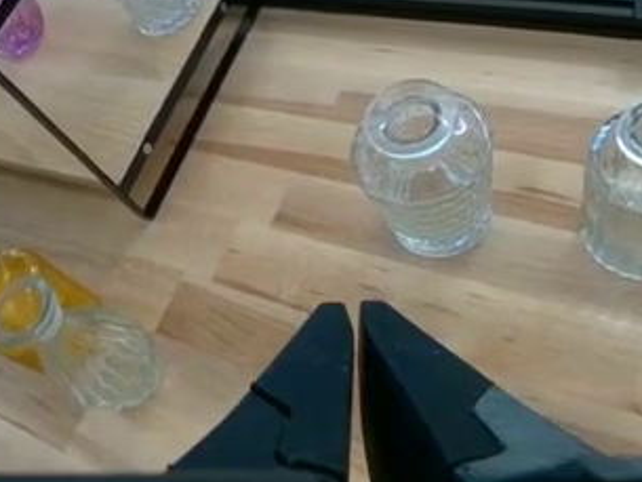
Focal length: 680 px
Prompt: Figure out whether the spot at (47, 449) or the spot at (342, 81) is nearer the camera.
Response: the spot at (47, 449)

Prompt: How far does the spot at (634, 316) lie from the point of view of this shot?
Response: 35.7 cm

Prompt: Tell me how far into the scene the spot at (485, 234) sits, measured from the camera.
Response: 40.1 cm

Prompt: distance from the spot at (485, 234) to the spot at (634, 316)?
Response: 8.9 cm

